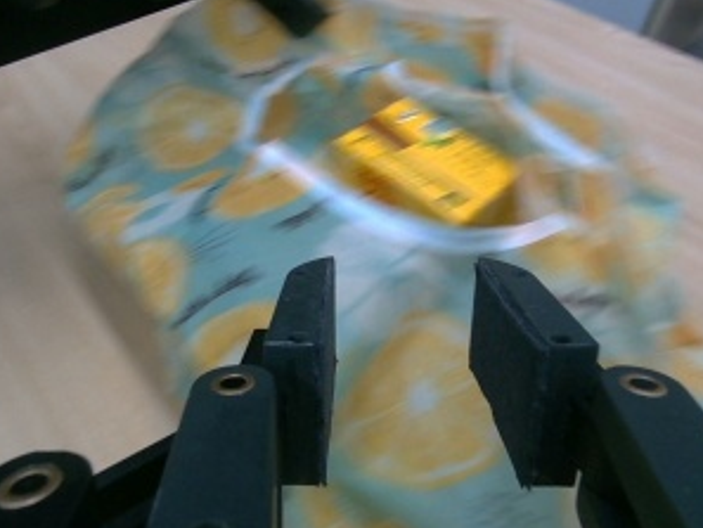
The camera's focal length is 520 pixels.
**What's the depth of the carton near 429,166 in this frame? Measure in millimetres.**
190 millimetres

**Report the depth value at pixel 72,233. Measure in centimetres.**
31.7 centimetres

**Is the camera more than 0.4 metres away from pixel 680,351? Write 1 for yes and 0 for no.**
0

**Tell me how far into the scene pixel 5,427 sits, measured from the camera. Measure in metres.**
0.241 metres

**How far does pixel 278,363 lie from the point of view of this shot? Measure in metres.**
0.073 metres

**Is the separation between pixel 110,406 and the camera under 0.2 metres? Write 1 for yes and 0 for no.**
0

